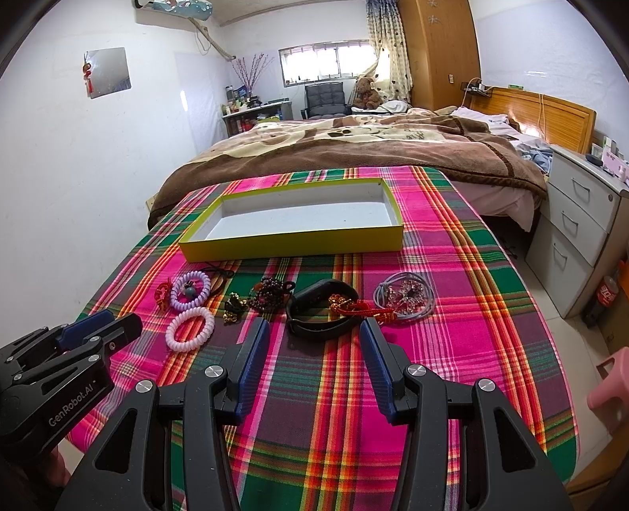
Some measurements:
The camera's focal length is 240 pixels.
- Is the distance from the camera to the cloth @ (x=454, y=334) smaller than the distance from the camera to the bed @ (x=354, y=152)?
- Yes.
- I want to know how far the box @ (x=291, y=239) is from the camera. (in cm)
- 26.4cm.
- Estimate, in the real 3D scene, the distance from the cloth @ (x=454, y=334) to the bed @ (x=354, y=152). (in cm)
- 80.4cm.
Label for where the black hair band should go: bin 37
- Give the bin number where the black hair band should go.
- Bin 37
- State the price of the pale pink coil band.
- I can't tell its price from the photo.
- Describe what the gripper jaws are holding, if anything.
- The gripper jaws are open and don't appear to be holding anything.
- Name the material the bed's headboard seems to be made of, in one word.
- Wood
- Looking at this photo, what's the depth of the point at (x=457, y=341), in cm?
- 16.3cm.
